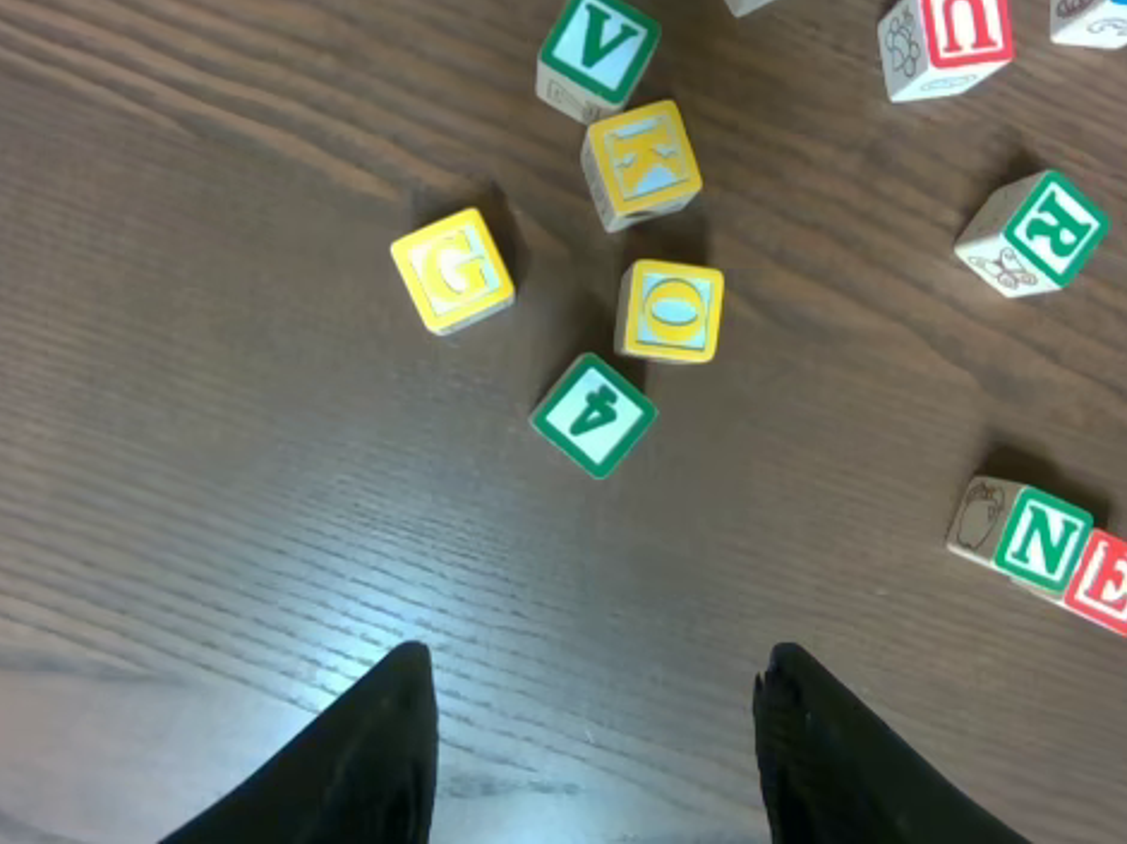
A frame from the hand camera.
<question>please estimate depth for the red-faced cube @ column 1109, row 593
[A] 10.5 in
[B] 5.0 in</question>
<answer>A</answer>
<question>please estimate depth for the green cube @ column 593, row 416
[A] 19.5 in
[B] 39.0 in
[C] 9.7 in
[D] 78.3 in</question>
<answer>C</answer>
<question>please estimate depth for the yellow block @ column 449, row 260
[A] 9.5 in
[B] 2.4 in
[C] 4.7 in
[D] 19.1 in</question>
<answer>A</answer>
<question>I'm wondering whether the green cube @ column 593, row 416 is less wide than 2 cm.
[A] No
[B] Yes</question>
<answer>A</answer>
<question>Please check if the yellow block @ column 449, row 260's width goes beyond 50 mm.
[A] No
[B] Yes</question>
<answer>A</answer>
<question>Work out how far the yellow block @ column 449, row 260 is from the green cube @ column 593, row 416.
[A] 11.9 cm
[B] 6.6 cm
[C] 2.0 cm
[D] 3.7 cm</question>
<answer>B</answer>
